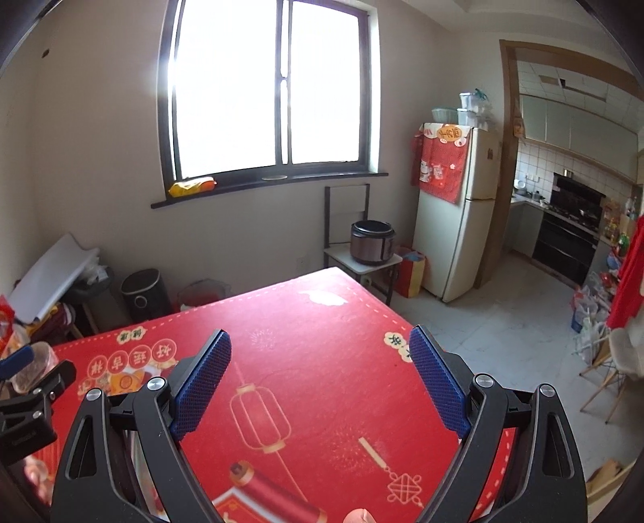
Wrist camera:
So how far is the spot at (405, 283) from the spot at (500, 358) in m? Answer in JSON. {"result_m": 0.96}
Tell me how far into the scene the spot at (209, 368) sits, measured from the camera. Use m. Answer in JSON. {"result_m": 0.09}
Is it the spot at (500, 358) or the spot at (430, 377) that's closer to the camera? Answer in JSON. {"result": "spot at (430, 377)"}
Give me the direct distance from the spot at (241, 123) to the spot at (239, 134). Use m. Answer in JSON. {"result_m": 0.07}
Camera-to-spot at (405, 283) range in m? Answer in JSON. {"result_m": 1.90}
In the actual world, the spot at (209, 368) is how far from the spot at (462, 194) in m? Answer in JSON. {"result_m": 1.77}
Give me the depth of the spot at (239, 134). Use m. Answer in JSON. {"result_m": 1.24}
